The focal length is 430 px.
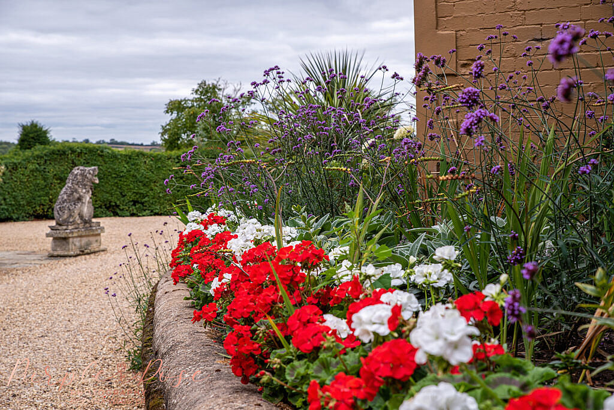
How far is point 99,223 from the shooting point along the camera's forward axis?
747 centimetres

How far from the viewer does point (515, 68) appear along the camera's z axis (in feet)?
12.4

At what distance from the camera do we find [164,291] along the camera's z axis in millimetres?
2963

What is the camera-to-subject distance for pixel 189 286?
283 cm

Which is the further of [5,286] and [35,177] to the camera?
[35,177]

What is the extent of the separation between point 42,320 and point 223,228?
97.4 inches

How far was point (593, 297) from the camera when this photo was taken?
1480 millimetres

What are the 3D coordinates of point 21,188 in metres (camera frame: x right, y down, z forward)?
(-7.26, -0.42, 10.94)

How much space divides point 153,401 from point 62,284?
429 centimetres

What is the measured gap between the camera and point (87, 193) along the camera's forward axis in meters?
7.55

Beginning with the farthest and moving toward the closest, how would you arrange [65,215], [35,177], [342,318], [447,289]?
[35,177] → [65,215] → [447,289] → [342,318]

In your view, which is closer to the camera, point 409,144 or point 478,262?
point 478,262

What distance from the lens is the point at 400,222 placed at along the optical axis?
2.52 metres

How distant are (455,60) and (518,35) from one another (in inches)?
22.0

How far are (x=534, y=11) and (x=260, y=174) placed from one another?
276 cm

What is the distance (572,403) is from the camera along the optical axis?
687 millimetres

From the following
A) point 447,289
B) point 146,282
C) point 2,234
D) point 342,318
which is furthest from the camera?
point 2,234

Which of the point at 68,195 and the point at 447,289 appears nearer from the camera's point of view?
the point at 447,289

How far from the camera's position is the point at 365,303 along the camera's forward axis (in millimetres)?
1016

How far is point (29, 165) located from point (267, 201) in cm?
1041

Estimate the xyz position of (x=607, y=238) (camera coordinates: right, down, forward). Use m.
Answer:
(1.06, 0.12, 1.52)

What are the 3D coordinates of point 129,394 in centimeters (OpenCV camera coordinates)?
(-105, 112, 255)

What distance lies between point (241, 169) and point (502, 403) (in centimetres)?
285
